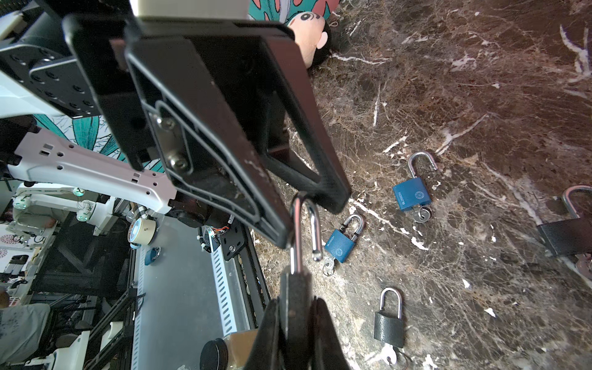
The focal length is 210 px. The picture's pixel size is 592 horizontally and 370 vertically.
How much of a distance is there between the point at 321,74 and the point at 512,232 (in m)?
0.442

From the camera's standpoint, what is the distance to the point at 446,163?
0.912 feet

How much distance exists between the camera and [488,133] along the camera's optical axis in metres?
0.261

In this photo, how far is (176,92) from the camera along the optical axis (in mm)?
68

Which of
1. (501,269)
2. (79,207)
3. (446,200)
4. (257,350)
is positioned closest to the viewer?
(257,350)

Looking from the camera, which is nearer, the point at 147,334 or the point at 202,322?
the point at 202,322

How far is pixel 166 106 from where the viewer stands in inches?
2.91

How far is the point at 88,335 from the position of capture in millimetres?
733

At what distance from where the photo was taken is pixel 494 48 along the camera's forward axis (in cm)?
29.0

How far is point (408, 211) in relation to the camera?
11.25 inches

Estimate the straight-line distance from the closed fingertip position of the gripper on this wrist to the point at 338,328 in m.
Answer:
0.241

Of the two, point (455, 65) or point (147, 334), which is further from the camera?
point (147, 334)

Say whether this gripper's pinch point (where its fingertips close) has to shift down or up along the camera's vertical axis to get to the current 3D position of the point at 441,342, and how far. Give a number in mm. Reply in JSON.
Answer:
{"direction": "down", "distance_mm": 102}

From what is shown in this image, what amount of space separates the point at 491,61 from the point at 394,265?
0.969ft

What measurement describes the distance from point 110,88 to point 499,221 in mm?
340

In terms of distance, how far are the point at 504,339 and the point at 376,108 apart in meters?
0.325

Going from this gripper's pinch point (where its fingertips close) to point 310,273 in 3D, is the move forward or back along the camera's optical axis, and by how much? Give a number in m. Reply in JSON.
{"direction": "back", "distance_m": 0.019}

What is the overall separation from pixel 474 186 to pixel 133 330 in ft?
2.872

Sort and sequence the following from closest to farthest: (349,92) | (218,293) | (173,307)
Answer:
(349,92) → (218,293) → (173,307)

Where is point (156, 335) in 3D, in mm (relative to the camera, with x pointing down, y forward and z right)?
(347, 538, -356)

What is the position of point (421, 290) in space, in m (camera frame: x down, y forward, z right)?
(0.111, 0.248, 0.154)

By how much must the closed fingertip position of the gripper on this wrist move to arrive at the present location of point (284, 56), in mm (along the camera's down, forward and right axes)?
(-108, 0, -3)

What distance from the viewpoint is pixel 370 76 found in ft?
1.327

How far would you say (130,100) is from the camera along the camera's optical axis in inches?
3.39

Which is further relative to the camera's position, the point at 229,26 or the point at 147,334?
the point at 147,334

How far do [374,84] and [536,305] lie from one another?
35.8 centimetres

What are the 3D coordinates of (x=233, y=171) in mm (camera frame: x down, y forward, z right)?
(-7, 73, -21)
